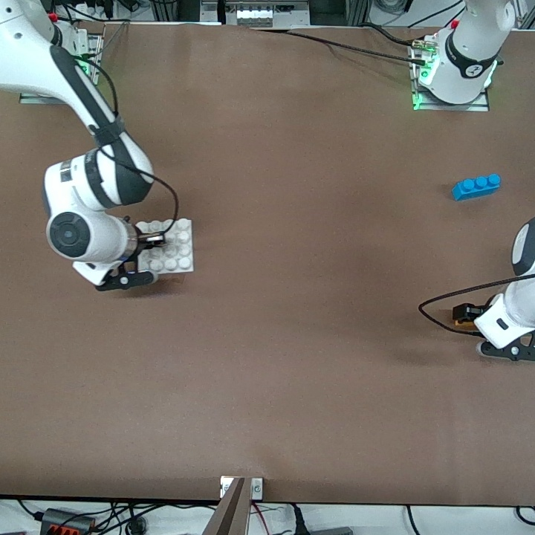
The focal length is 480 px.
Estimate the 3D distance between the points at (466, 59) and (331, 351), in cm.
75.0
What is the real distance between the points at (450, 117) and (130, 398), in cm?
104.0
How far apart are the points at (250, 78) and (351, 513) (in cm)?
105.4
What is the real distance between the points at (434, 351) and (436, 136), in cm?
54.9
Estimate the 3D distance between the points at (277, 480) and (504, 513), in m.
0.45
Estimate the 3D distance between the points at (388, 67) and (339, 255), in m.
0.56
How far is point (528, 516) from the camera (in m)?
0.95
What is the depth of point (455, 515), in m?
0.95
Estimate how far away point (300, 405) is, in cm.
102.0
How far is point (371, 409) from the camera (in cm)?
101.5
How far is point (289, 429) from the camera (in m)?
1.00
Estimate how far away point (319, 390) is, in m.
1.03
